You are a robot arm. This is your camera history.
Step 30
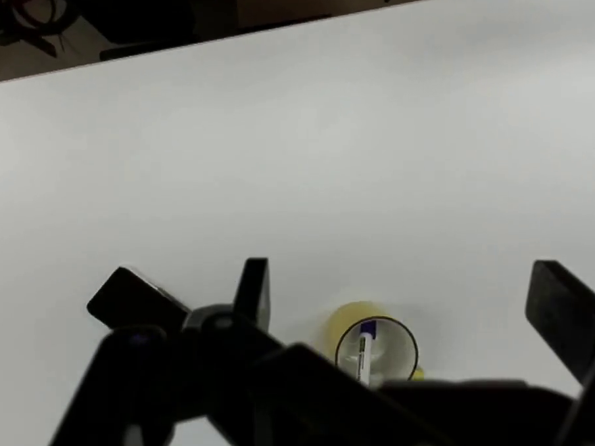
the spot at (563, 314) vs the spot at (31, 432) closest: The spot at (563, 314)
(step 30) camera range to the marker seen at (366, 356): 22.6 inches
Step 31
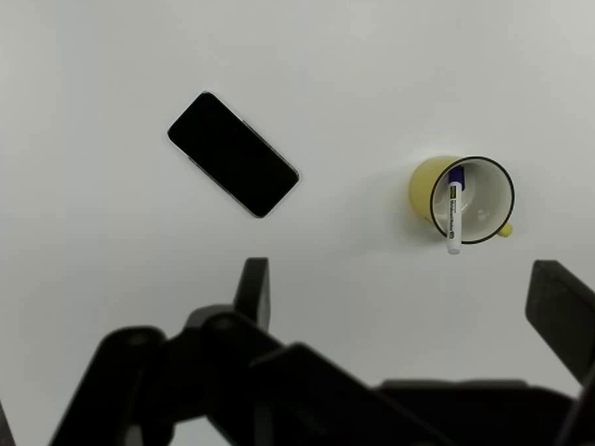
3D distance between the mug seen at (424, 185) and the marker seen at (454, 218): 2.0 inches
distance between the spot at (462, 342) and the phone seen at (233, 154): 15.5 inches
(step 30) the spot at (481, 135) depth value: 24.1 inches
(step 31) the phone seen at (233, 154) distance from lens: 22.0 inches
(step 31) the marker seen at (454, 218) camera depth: 20.3 inches
